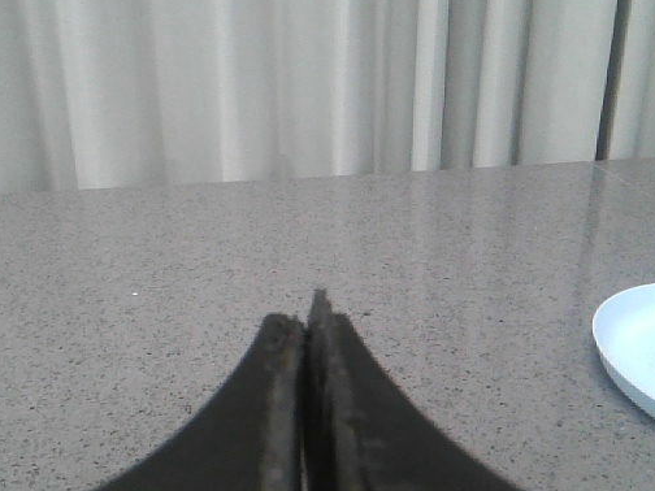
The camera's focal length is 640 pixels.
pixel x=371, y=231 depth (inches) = 24.7
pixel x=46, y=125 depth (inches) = 29.6
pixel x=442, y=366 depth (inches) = 16.6
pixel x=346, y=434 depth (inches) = 3.1
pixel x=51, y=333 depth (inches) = 18.3
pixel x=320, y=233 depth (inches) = 24.8
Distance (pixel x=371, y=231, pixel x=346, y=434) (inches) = 21.7
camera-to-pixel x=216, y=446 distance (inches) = 2.9
